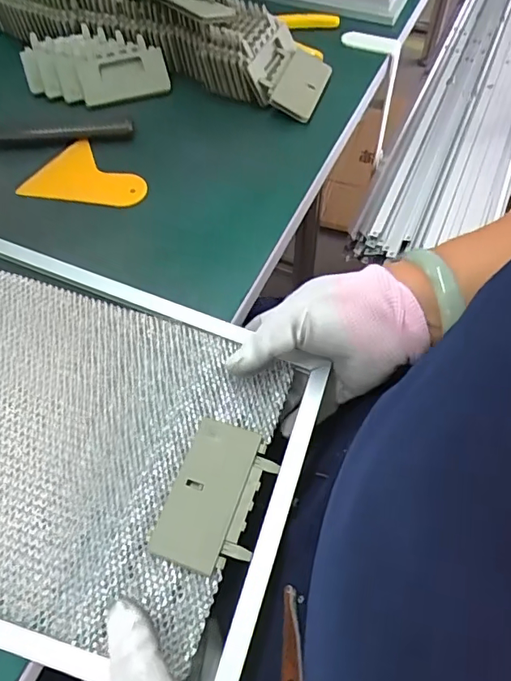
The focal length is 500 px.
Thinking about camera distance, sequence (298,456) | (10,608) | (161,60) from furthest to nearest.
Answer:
(161,60) → (298,456) → (10,608)

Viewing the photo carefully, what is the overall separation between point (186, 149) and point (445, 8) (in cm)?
150.8

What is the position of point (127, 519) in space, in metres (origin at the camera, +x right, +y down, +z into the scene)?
(-0.076, 0.106, 0.296)

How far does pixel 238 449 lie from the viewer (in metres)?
0.31

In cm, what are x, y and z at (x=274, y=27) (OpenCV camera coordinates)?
(1.9, -30.7, 48.8)

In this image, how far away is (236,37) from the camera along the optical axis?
0.46m

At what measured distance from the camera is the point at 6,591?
0.901ft

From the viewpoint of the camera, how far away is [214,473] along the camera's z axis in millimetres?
303

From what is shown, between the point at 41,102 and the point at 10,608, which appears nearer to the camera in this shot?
the point at 10,608

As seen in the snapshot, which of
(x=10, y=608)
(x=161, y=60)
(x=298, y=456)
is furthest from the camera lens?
(x=161, y=60)

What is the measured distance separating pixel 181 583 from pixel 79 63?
0.47 metres

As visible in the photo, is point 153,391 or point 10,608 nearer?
point 10,608

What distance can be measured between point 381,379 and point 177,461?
14.0 centimetres

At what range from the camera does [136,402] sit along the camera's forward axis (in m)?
0.33

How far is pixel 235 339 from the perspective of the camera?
13.63 inches

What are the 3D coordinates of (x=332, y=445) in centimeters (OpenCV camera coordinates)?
(5.2, 7.1, 33.5)

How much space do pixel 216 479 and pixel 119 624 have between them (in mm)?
91

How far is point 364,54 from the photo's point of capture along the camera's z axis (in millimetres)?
533

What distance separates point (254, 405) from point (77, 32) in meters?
0.44

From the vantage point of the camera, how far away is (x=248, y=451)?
1.014ft

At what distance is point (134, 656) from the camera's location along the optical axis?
0.742 ft

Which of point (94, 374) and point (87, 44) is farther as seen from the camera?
point (87, 44)

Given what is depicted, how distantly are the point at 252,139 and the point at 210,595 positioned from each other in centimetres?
43.7
